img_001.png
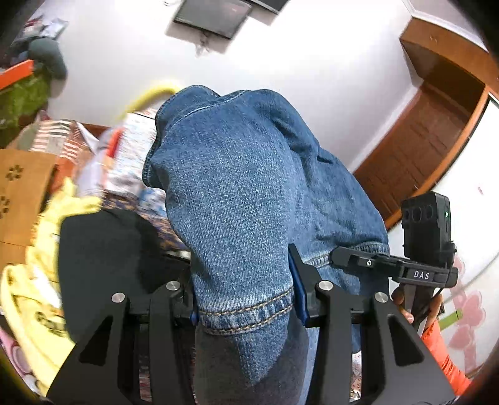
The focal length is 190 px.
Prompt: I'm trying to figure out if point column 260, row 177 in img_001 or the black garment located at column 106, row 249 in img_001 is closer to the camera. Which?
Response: point column 260, row 177 in img_001

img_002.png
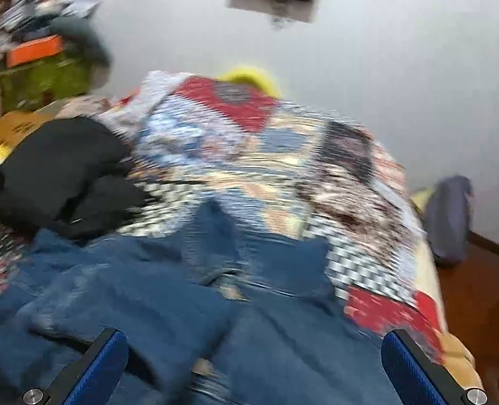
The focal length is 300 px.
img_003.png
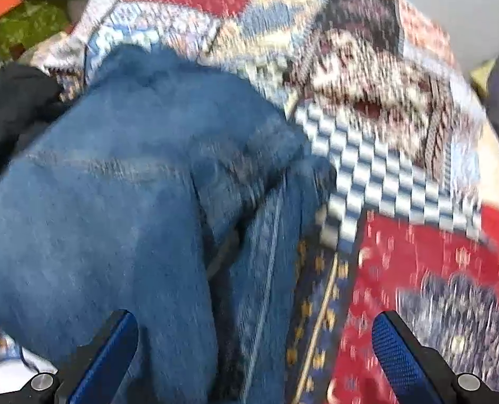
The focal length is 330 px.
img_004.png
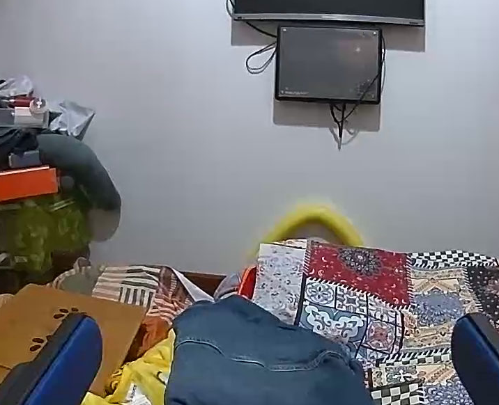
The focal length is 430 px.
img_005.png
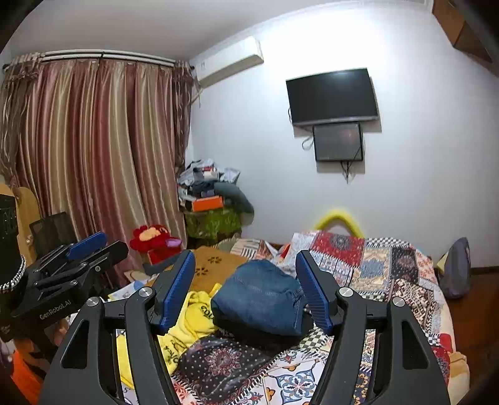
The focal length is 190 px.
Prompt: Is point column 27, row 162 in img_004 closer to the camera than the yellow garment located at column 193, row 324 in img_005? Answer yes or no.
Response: no

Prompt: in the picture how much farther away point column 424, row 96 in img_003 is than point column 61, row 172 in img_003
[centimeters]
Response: 18.3 cm

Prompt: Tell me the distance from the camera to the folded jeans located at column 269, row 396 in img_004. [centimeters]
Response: 42.6 cm

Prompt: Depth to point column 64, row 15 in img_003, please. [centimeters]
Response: 135.2 cm

